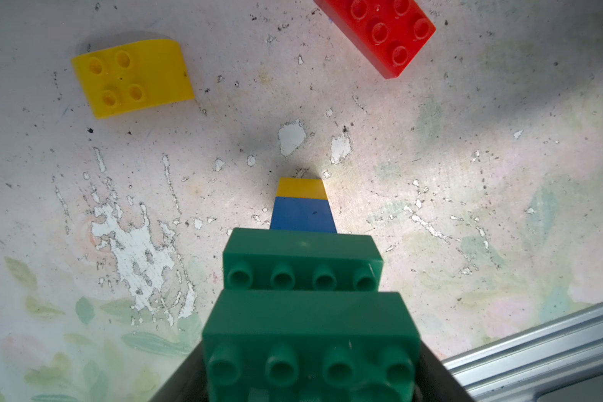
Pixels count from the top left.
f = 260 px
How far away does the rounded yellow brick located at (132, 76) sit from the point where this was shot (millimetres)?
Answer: around 147 millimetres
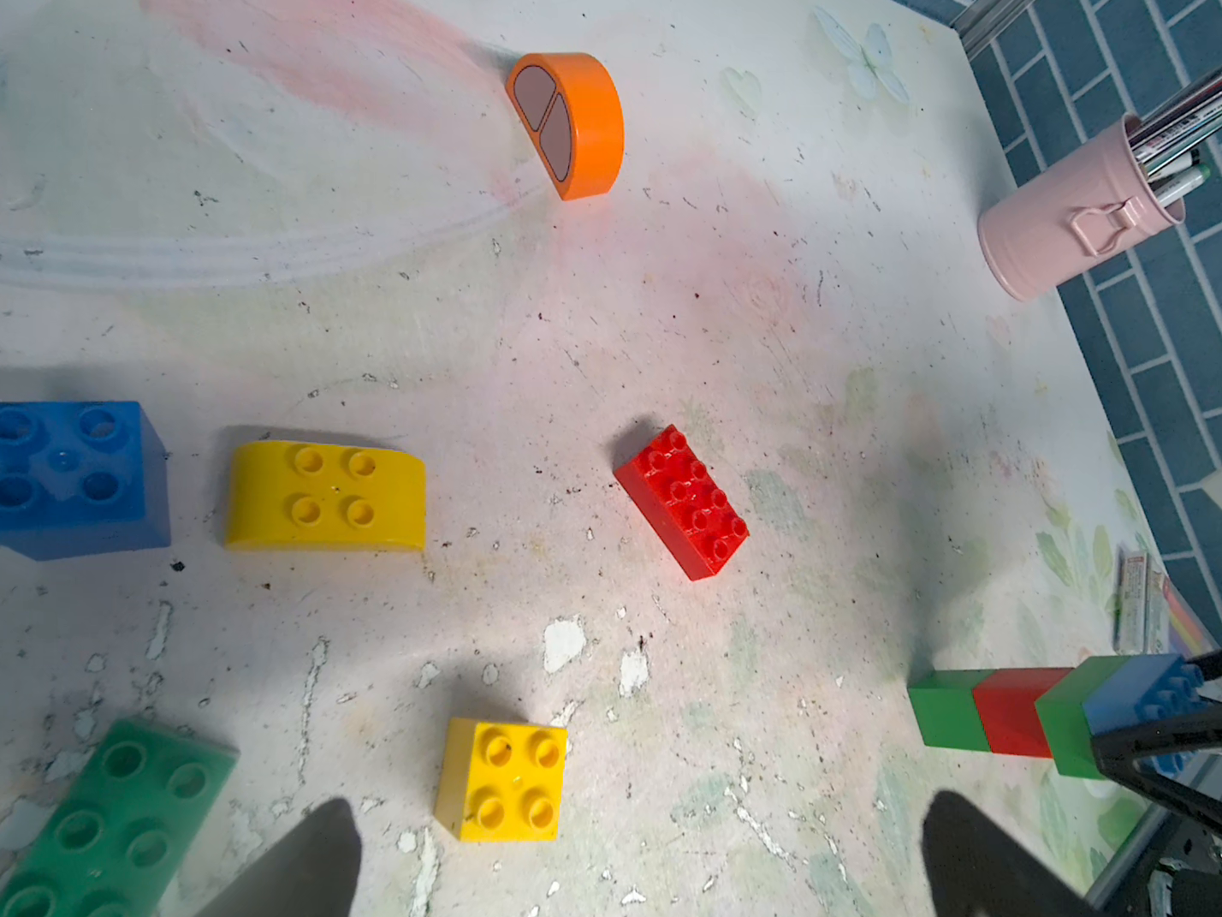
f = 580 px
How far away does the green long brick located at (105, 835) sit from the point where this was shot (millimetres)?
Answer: around 146 millimetres
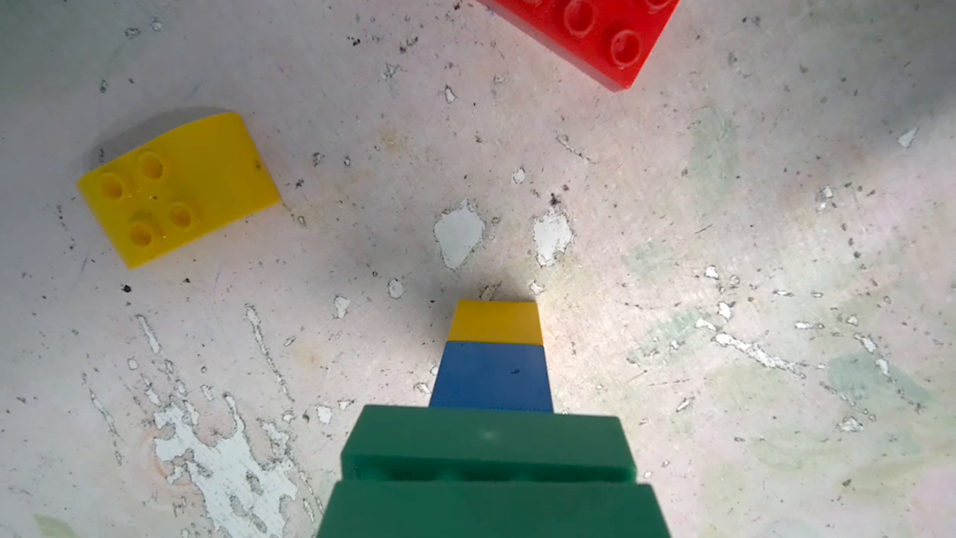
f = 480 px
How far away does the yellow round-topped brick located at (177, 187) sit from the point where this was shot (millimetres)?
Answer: around 161 millimetres
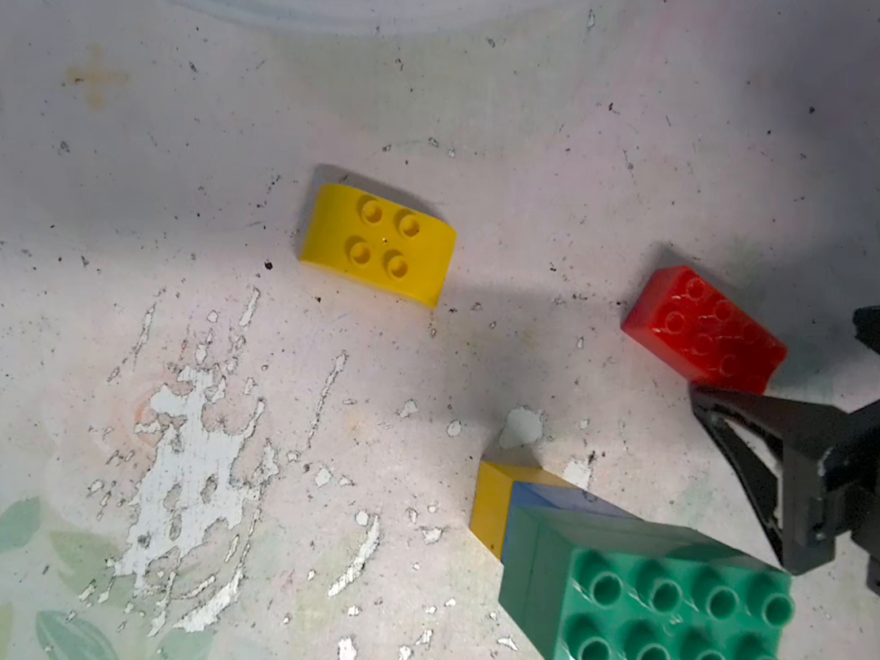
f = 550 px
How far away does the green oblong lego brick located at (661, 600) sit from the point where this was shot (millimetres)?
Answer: around 141 millimetres
